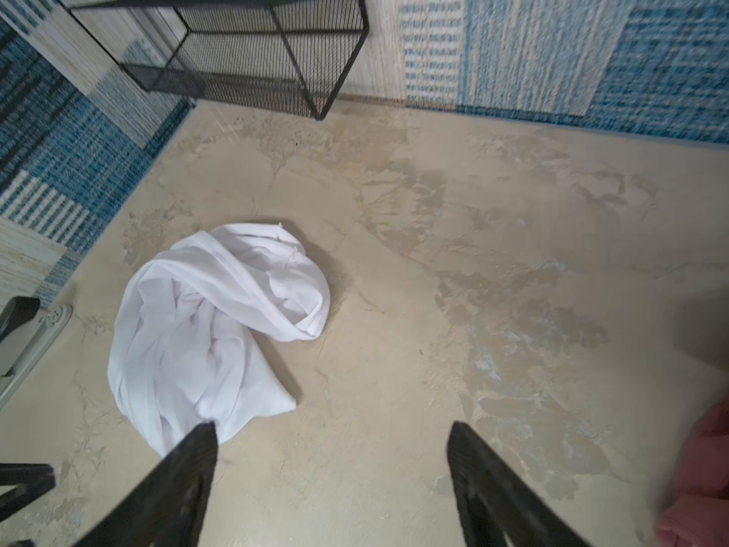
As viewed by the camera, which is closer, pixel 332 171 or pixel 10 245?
pixel 332 171

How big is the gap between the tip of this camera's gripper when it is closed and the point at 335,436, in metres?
0.20

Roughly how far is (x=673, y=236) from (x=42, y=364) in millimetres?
711

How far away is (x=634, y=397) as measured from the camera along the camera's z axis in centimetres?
24.0

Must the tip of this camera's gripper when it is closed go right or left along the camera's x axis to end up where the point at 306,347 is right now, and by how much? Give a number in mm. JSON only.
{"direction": "left", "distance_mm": 48}

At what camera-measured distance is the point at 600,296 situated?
269 millimetres

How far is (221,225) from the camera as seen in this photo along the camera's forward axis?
370mm

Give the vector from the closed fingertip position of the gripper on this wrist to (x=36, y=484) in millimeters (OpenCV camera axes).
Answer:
(-181, 67, 68)

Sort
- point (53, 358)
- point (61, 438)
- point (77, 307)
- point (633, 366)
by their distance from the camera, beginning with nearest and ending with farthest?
1. point (633, 366)
2. point (61, 438)
3. point (53, 358)
4. point (77, 307)

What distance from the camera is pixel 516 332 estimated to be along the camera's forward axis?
27.1 cm

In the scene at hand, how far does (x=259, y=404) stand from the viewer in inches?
10.87

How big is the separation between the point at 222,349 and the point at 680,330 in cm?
37.3

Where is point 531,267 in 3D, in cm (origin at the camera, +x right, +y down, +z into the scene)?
(14.4, -0.5, 28.9)

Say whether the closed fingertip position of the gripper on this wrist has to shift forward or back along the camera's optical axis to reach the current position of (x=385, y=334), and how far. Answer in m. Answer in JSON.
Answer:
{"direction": "forward", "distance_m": 0.200}

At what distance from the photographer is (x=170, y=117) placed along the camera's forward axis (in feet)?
1.85

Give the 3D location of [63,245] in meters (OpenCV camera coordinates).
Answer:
(-0.515, -0.046, 0.471)

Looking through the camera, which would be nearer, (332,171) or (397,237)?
(397,237)

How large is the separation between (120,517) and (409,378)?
23.8 cm

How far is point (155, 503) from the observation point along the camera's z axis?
0.199ft

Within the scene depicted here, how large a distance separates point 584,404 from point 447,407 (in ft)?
0.31

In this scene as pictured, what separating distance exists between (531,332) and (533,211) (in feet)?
0.36

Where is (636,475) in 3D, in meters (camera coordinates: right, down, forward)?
(0.176, 0.123, 0.223)

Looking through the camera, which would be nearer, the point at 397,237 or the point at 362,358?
the point at 362,358

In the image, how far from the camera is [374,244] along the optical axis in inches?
13.11

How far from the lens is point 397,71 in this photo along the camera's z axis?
388 mm

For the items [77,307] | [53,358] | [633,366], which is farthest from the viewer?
[77,307]

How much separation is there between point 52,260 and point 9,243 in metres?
0.06
